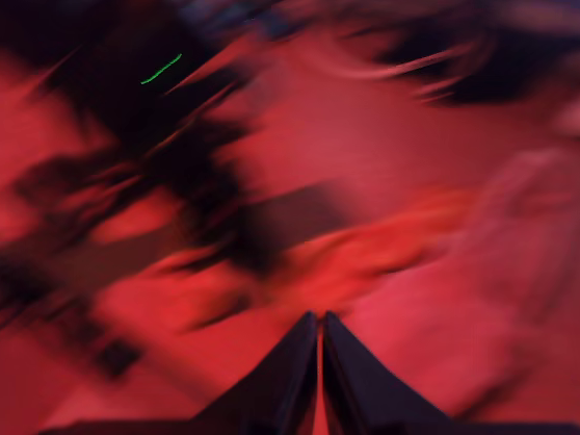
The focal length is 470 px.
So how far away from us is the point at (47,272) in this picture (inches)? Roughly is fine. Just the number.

17

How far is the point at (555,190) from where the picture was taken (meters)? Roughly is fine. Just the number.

0.42

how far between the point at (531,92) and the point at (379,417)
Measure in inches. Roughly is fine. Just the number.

21

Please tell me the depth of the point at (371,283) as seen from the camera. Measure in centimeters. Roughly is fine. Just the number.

36

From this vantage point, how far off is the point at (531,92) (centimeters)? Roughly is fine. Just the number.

51

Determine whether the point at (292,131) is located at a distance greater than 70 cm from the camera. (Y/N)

N.

